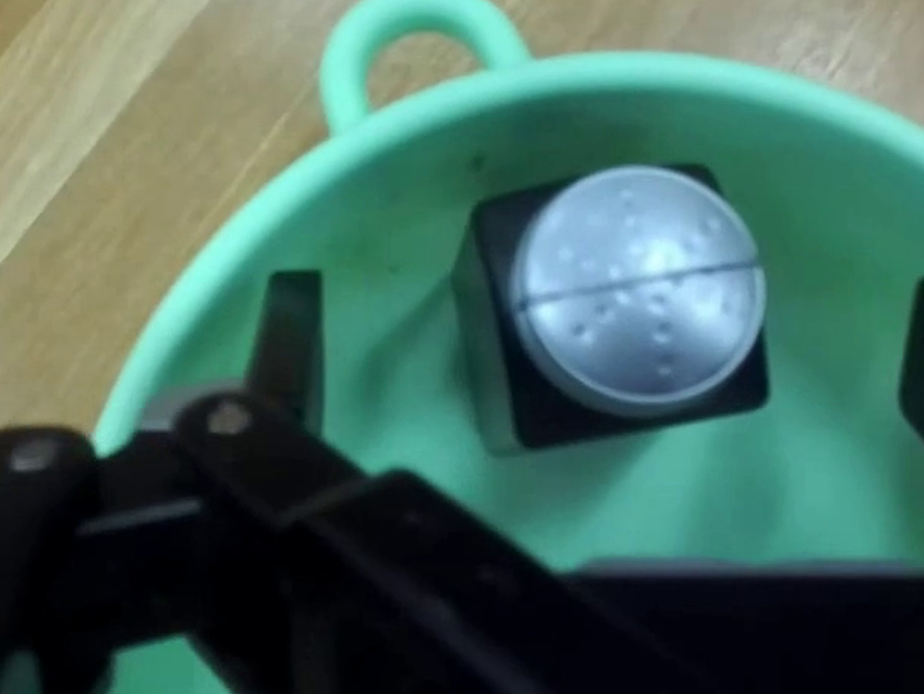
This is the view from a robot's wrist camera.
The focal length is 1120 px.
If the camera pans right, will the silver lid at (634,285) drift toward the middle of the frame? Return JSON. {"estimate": "yes"}
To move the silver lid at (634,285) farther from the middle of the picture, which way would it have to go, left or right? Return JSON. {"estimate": "right"}
